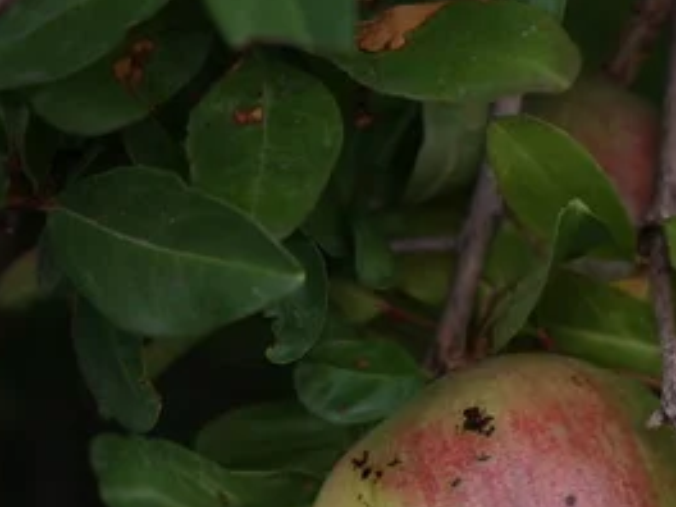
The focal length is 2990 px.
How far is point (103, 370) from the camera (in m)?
0.566
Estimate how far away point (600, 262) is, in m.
0.589
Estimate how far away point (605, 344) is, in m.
0.573
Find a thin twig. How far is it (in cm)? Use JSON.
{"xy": [469, 259], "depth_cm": 59.3}
